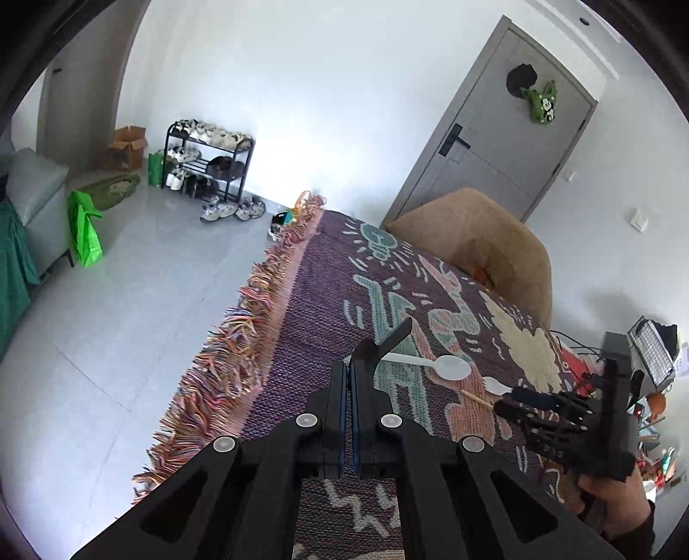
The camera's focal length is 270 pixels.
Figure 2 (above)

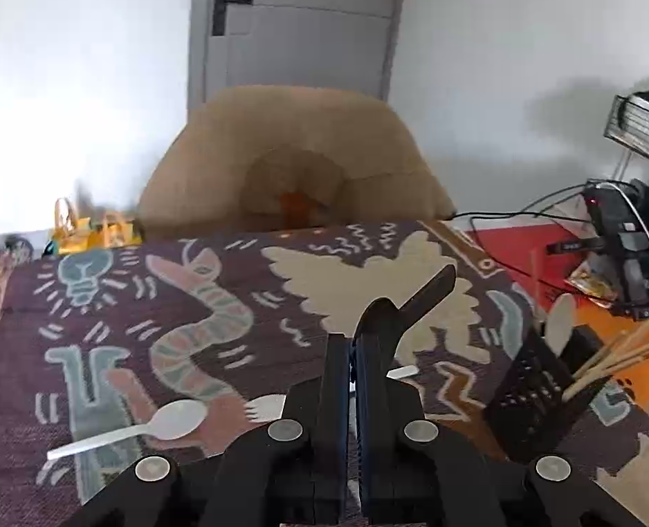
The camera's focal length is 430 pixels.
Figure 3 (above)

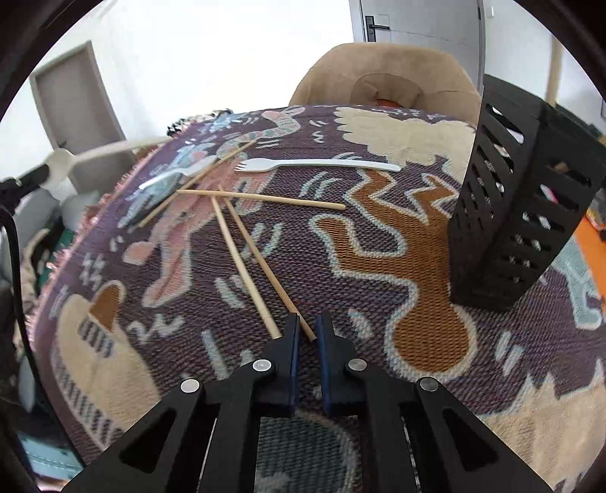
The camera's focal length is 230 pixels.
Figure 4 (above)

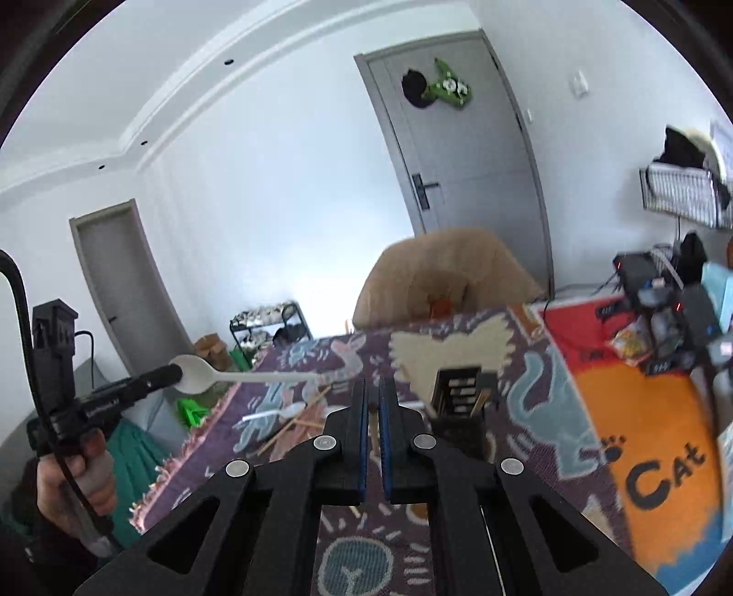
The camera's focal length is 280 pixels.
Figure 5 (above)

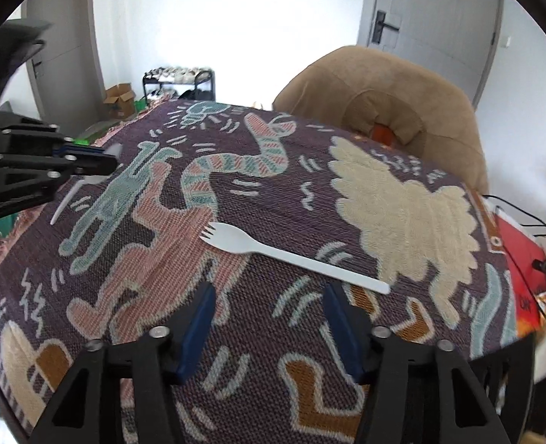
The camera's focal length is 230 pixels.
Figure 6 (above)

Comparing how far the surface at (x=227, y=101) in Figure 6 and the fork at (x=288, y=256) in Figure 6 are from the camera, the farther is the surface at (x=227, y=101) in Figure 6.
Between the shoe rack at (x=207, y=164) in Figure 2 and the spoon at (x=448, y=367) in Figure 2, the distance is 69 inches.
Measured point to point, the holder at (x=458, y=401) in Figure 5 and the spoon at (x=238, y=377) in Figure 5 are 9 inches apart.
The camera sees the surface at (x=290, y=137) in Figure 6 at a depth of 14 inches.
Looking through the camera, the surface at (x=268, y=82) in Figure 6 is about 59 inches away.
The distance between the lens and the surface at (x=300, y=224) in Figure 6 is 9 inches.
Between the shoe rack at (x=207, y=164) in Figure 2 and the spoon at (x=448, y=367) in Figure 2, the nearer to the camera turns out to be the spoon.
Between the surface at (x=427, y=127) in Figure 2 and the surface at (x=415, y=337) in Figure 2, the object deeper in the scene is the surface at (x=427, y=127) in Figure 2.
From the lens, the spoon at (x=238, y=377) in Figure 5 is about 10 inches away.
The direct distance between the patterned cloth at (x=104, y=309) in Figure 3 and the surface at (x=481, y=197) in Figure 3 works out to 47 inches.
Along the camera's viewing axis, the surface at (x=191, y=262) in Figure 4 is 7 inches out.
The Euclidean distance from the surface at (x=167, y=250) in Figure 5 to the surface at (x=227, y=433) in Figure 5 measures 107 inches.
